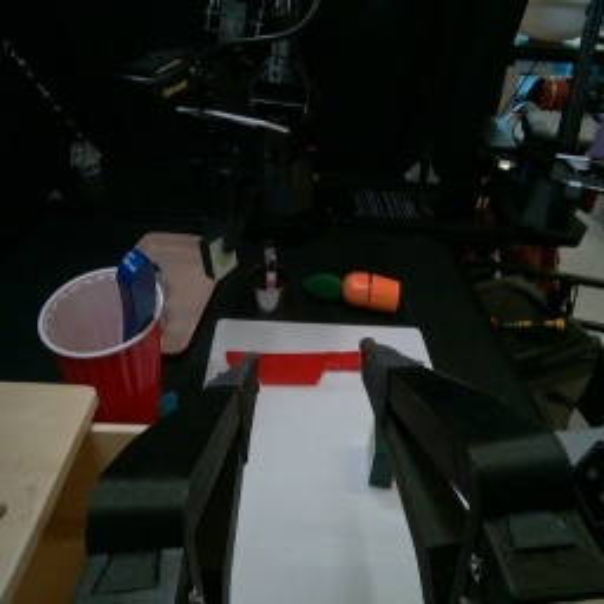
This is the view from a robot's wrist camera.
How far off is the point at (371, 437) from the point at (244, 555)?
A: 130 millimetres
B: 63 millimetres
=> A
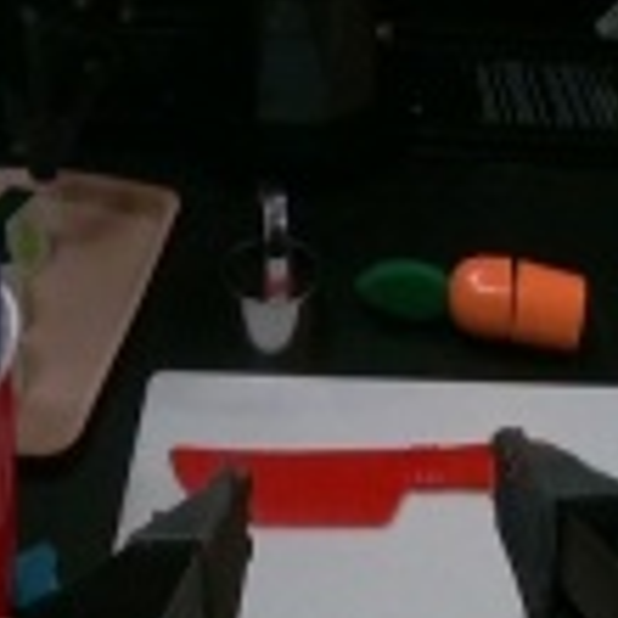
How far off is the point at (216, 592) from the point at (592, 283)?
A: 442 millimetres
B: 226 millimetres
=> A
